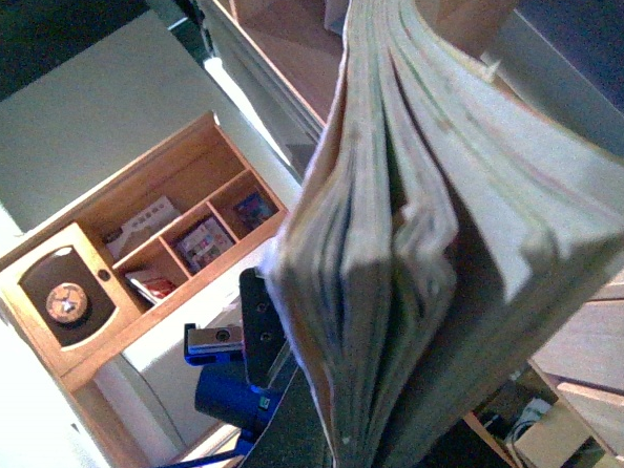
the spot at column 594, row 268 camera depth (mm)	60
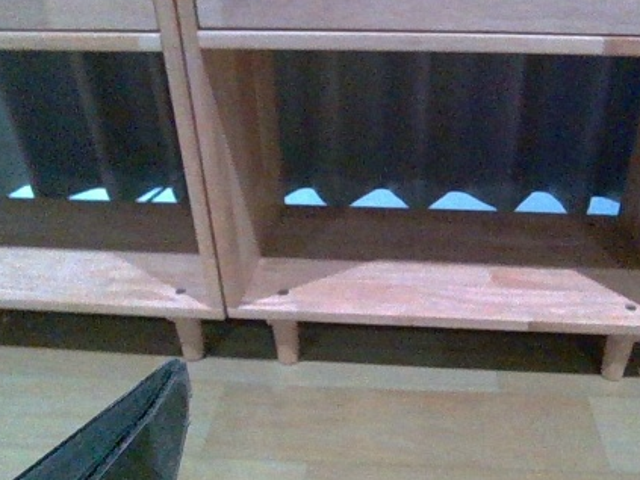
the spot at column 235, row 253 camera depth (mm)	820
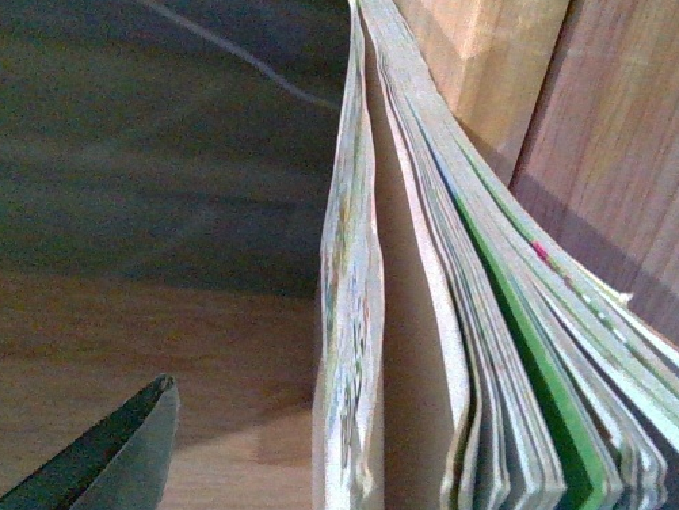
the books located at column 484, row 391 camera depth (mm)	74
